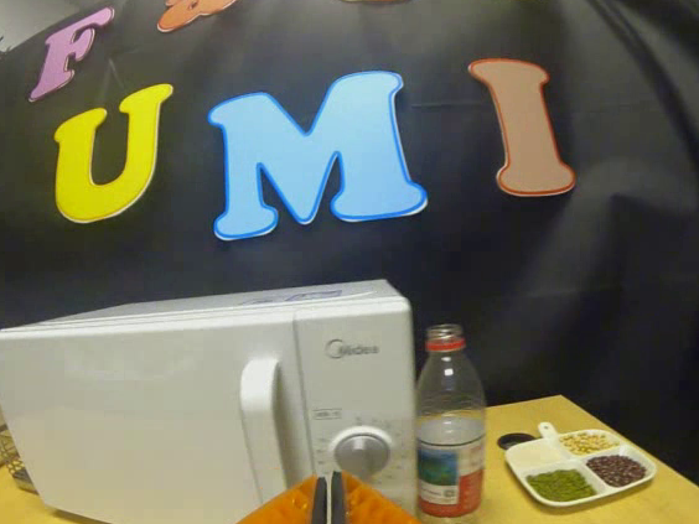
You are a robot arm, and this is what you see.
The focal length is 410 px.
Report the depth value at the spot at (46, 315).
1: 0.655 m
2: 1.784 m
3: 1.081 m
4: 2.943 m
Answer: 1
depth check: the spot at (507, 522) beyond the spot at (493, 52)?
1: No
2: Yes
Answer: 1
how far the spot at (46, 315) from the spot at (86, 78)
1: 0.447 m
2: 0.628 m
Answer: 2
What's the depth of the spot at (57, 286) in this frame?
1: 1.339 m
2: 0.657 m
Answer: 2
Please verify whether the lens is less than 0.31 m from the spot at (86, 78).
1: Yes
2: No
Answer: 2
